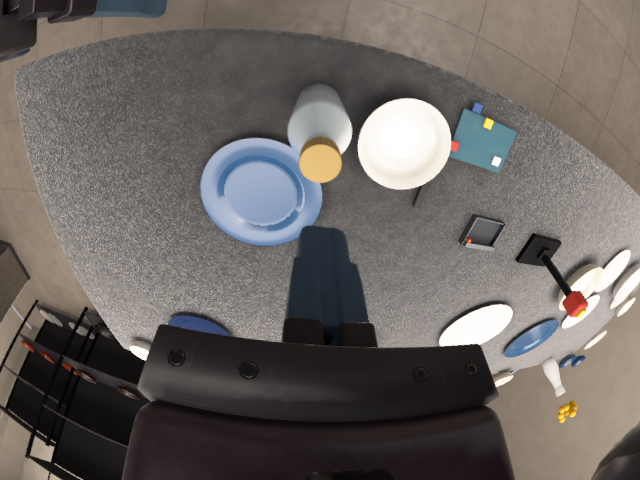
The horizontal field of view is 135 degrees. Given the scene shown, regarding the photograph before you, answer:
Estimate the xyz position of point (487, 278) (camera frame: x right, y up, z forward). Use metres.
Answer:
(0.490, -0.113, 0.688)

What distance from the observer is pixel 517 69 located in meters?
0.91

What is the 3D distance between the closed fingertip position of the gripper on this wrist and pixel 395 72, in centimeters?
38.9

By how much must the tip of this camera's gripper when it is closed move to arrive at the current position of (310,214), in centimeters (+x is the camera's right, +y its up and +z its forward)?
(-1.7, 5.9, 40.0)

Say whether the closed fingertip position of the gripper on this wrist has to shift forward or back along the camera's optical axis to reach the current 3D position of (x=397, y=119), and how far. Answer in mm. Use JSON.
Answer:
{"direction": "forward", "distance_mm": 286}

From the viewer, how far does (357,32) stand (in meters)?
0.90

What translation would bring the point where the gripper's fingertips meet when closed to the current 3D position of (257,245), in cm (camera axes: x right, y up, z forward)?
(-13.4, -0.3, 44.7)

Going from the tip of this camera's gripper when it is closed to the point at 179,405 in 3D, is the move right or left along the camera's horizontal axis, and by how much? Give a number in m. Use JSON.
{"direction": "left", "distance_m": 0.030}

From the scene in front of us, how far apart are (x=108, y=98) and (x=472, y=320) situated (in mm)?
1184

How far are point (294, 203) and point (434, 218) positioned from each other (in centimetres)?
30.1

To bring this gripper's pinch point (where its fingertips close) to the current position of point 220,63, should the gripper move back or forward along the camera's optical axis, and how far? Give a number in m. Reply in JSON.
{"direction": "forward", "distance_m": 0.226}

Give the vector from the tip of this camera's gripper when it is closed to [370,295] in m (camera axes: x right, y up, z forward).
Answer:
(0.138, -0.141, 0.584)

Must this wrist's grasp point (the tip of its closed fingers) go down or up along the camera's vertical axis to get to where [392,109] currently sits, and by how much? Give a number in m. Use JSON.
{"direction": "up", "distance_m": 0.222}

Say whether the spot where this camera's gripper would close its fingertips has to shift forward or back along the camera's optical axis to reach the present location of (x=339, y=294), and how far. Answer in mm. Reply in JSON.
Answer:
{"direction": "back", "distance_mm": 42}

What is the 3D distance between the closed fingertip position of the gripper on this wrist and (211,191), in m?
0.43

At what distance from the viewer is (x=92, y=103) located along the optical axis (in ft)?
1.19

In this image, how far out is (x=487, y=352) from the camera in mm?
1027

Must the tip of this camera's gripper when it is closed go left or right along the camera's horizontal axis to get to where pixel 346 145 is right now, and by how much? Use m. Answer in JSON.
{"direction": "right", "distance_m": 0.029}

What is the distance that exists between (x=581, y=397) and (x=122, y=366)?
5831 mm

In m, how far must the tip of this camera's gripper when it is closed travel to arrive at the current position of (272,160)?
0.37
